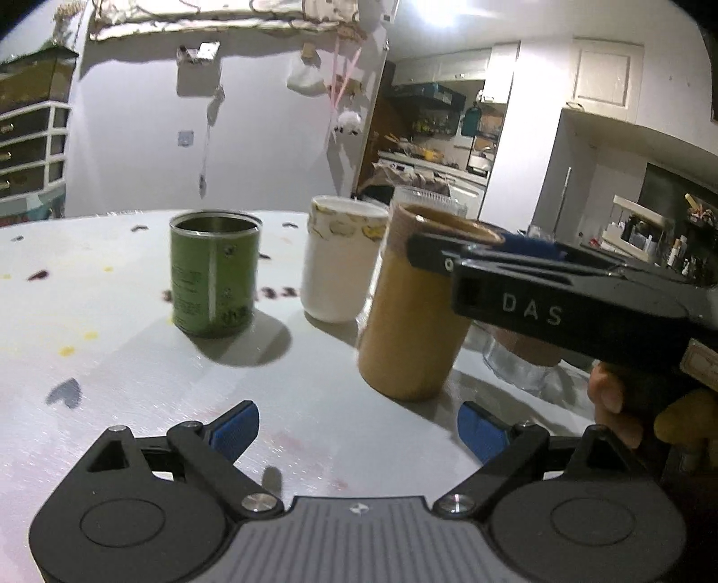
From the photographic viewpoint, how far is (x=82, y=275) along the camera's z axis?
0.274 meters

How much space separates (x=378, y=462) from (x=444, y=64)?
3053mm

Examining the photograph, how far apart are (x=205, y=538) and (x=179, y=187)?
47.84 inches

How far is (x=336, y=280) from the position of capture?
266 mm

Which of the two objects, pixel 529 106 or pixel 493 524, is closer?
pixel 493 524

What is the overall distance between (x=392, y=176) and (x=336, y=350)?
3.787 ft

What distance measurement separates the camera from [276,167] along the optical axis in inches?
42.39

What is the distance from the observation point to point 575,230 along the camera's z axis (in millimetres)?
1792

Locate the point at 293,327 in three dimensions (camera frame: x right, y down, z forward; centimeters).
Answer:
(-5.3, 0.0, 27.5)

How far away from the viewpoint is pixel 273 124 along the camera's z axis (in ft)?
3.231

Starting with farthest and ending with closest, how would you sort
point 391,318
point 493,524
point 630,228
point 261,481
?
1. point 630,228
2. point 391,318
3. point 261,481
4. point 493,524

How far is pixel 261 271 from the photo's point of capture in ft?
1.179

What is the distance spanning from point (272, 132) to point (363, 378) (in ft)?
3.576

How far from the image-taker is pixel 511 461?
75 millimetres

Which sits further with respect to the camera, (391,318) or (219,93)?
(219,93)

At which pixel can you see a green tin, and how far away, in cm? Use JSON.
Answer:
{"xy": [213, 276], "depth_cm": 21.6}

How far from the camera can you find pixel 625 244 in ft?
3.923

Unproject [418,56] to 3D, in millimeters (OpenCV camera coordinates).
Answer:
(557, -2470, 2271)

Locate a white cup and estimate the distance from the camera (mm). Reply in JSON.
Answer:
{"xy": [339, 260], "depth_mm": 256}
